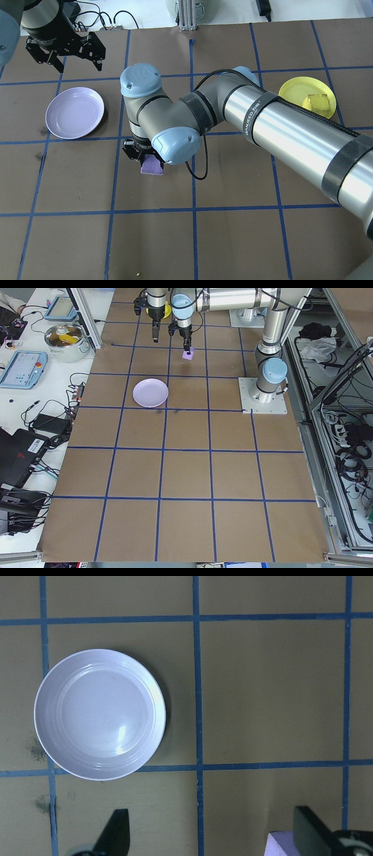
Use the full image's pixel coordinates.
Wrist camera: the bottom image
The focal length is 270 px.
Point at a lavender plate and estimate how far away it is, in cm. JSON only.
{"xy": [99, 714], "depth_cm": 43.1}
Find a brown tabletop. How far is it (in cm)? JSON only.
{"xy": [268, 693], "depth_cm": 43.5}
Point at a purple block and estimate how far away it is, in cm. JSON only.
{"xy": [286, 845], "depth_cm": 40.1}
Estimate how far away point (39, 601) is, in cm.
42.3
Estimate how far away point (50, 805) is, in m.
0.439
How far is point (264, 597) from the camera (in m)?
0.427
